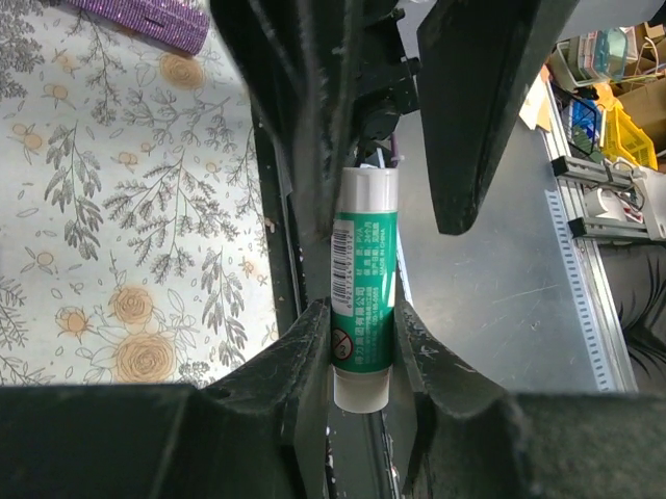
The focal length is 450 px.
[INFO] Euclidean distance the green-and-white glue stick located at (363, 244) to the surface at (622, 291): 0.830 m
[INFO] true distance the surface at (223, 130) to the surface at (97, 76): 0.106 m
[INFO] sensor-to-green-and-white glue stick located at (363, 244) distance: 0.125 m
